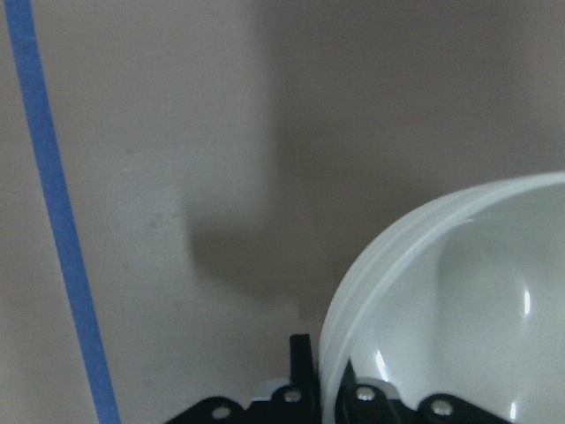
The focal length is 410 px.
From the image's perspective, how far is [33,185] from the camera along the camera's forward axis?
0.567ft

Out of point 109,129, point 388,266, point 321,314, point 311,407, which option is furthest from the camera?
point 321,314

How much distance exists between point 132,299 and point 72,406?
0.203ft

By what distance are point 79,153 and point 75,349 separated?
9.0 centimetres

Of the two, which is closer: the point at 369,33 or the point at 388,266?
the point at 388,266

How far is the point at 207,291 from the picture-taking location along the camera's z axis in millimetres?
188

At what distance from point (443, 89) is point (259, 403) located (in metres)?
0.15

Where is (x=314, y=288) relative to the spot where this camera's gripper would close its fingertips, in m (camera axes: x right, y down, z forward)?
(0.002, -0.022, 0.032)

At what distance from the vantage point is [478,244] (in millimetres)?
182

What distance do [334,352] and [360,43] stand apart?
0.412 ft

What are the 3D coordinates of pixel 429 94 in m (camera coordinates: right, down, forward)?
(0.064, -0.052, 0.181)

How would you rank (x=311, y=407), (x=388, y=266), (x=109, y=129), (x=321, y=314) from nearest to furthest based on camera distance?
1. (x=311, y=407)
2. (x=388, y=266)
3. (x=109, y=129)
4. (x=321, y=314)

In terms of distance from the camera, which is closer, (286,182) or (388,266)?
(388,266)

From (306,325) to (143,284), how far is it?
0.08 m

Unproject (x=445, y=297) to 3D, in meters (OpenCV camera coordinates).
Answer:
(0.073, 0.038, 0.186)

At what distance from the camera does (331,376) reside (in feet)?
0.41

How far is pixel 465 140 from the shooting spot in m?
0.19

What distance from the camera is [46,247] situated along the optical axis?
0.585ft

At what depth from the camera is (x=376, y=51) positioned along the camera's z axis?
0.576ft

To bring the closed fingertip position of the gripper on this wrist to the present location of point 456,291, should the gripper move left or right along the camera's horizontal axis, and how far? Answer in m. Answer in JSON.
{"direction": "right", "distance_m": 0.066}

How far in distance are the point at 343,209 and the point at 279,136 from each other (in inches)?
1.74

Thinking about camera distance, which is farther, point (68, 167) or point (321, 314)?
point (321, 314)

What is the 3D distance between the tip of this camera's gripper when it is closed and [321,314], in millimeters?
37

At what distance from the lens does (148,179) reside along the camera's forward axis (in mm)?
177

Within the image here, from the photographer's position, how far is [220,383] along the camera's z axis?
0.20 metres

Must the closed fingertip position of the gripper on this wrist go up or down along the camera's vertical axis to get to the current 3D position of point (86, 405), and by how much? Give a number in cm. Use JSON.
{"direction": "down", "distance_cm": 3.3}

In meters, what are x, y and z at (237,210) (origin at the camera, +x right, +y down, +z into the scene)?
(-0.021, -0.001, 0.183)
